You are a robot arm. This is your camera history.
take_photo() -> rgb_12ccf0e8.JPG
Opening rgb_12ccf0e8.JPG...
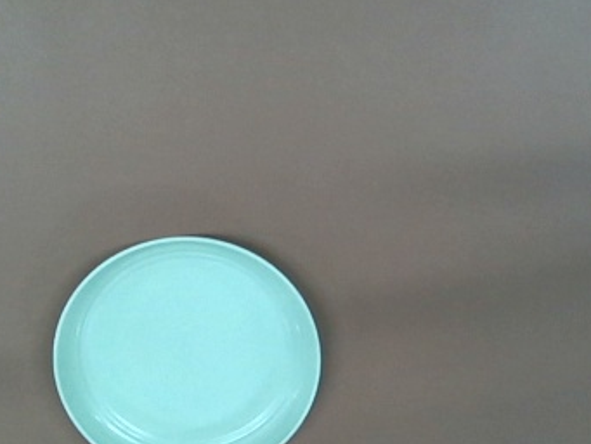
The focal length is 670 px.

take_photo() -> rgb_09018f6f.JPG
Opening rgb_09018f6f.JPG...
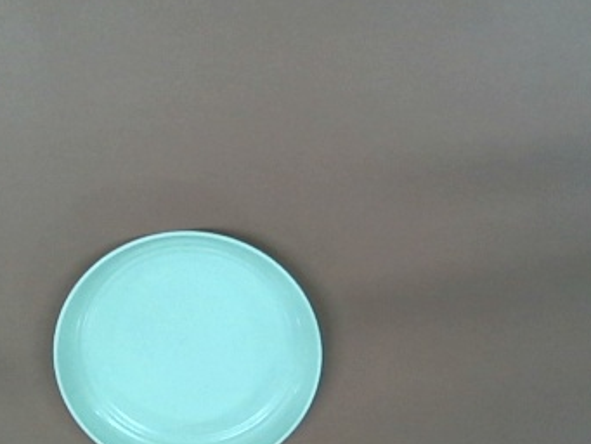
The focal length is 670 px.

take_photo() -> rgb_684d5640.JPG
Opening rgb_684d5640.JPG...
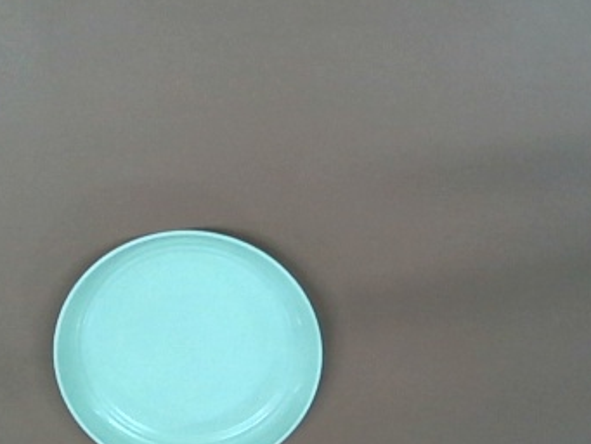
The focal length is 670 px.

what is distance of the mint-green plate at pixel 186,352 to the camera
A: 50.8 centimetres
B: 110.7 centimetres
A
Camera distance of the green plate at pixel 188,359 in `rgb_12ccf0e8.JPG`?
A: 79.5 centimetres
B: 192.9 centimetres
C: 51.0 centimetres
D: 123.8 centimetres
C
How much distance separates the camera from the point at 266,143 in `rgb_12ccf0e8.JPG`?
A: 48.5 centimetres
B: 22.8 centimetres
A
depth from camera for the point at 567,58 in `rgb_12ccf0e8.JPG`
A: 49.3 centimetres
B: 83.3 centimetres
A
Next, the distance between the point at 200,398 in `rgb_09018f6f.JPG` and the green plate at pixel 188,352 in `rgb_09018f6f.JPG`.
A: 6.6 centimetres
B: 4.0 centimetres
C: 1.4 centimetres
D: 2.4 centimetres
B
